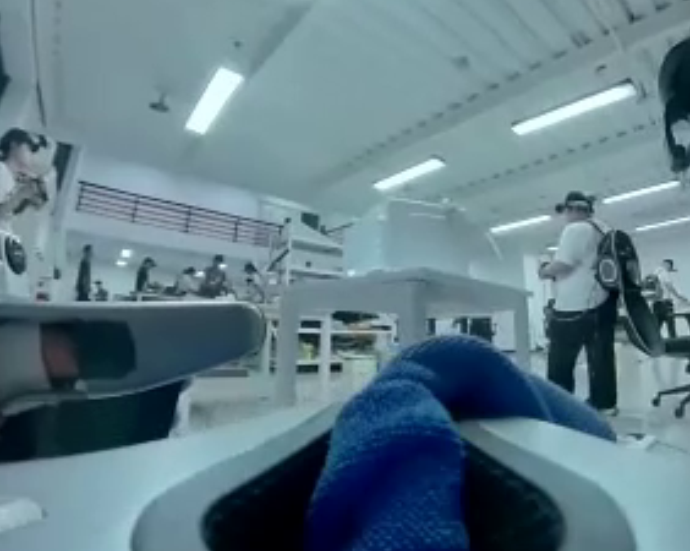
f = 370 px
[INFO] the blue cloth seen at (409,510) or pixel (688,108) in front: the blue cloth seen at (409,510)
